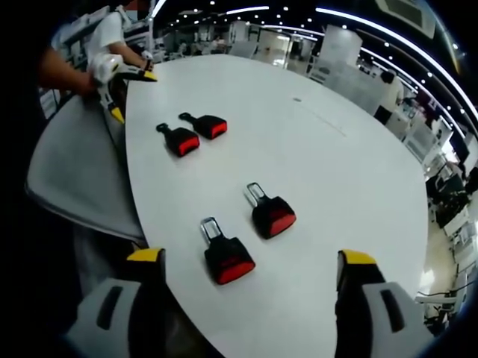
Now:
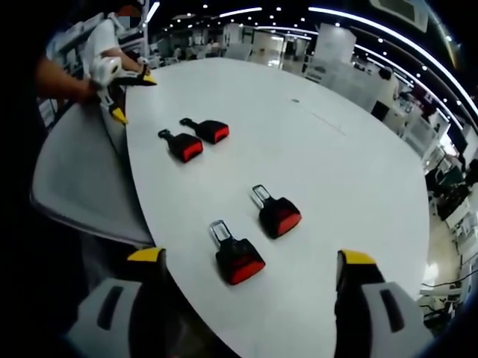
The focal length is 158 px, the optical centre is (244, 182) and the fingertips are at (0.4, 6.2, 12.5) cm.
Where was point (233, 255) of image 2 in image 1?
[223, 254]
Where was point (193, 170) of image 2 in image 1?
[189, 165]
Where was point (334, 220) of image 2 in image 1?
[331, 222]
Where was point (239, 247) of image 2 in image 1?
[229, 246]
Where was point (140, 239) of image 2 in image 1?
[133, 234]
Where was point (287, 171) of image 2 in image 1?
[284, 169]
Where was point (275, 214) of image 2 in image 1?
[269, 214]
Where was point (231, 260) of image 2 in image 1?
[220, 259]
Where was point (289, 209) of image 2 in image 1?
[283, 210]
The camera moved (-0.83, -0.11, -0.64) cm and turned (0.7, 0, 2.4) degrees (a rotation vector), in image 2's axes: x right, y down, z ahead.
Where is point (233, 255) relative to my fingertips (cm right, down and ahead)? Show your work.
Same point in image 1: (223, 254)
Lens distortion: small
Without the rotation = (223, 254) rotated by (-0.7, 0, -2.4) degrees = (226, 257)
Shift in x = 226 - 233 = -7 px, too small to triangulate
Depth by eye: about 17.3 cm
Right of the camera: about -1.3 cm
Down from the camera: about 8.6 cm
Offset = (right, down, depth) - fingertips = (-1.3, 8.6, 17.3) - (0.4, 6.2, 12.5) = (-1.7, 2.4, 4.8) cm
Between the fingers? no
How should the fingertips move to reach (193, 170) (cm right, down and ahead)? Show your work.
Same point in image 1: (189, 165)
Lens distortion: small
Without the rotation = (189, 165) rotated by (-0.7, 0, -2.4) degrees = (188, 169)
Shift in x = 188 - 193 = -5 px, too small to triangulate
Depth by eye: about 28.4 cm
Right of the camera: about -9.5 cm
Down from the camera: about -2.3 cm
Offset = (right, down, depth) - fingertips = (-9.5, -2.3, 28.4) - (0.4, 6.2, 12.5) = (-9.9, -8.5, 15.9) cm
Between the fingers? no
